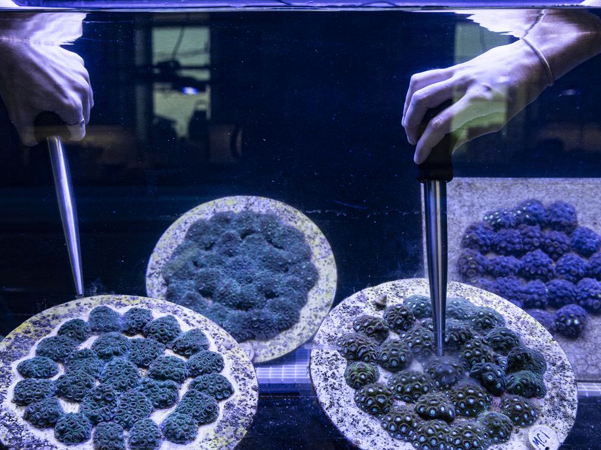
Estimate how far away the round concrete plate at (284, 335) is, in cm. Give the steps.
Edges: (173, 222), (324, 318)
True size ≈ 24.4 cm
Size in pixels = √((324 − 173)² + (318 − 222)²) = 179 px
Focal length ≈ 820 px
Distance from the camera = focal length × true size ÷ size in pixels = 820 × 24.4 ÷ 179 = 111.8 cm
